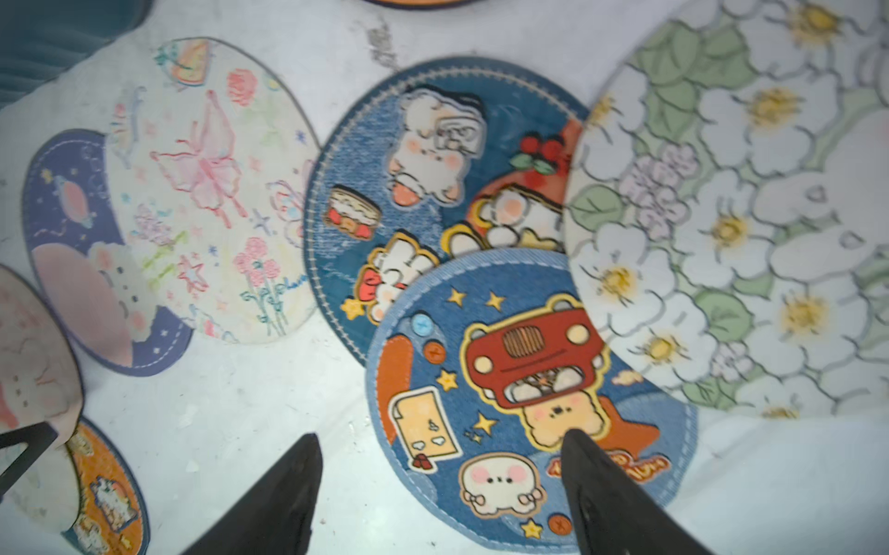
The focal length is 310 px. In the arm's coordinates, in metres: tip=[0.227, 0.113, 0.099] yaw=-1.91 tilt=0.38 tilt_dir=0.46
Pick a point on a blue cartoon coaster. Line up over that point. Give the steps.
Blue cartoon coaster: at (495, 368)
Going straight down, the gripper lands at: (484, 335)
Gap right in the image ≈ 0.007 m
Gap up in the image ≈ -0.018 m
Image right, in the arm's axes = (cos(yaw), sin(yaw)) = (cos(-1.91), sin(-1.91)) = (-0.333, -0.943)
Image up, in the arm's axes = (-sin(yaw), cos(yaw)) = (0.943, -0.333)
Move = gap right × image right + gap up × image up = 0.007 × (-0.333, -0.943) + (-0.018) × (0.943, -0.333) = (-0.019, -0.001) m
New position = tip + move = (0.227, 0.113) + (-0.019, -0.001) = (0.208, 0.112) m
Distance to move = √((-0.019)² + (-0.001)²) = 0.019 m
Lined up already (within 0.02 m)? 0.019 < 0.02, so yes
